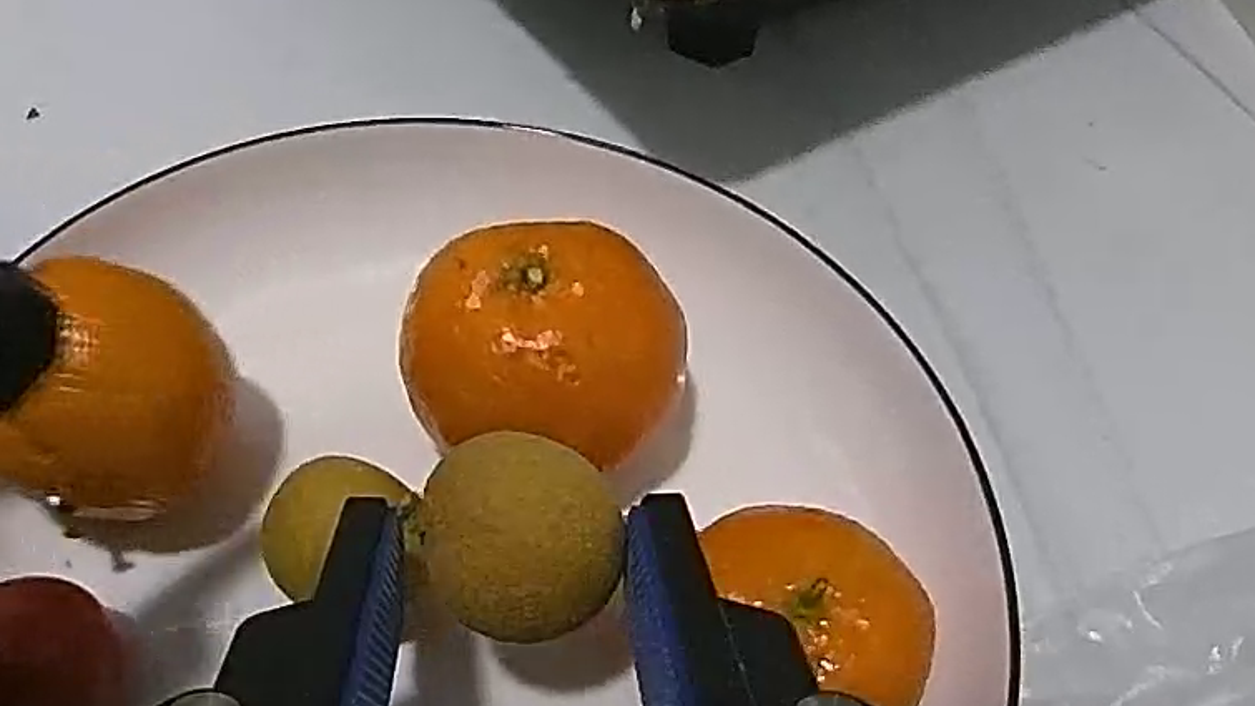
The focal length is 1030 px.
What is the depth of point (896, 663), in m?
0.114
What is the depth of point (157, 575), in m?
0.155
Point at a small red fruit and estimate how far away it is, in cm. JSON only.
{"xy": [32, 661], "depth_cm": 12.3}
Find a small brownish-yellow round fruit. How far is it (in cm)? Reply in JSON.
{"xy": [522, 537], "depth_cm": 11.3}
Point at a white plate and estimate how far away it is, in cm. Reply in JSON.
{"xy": [926, 401], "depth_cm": 15.1}
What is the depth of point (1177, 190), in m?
0.231
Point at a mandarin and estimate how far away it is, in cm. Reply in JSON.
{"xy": [544, 343], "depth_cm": 14.3}
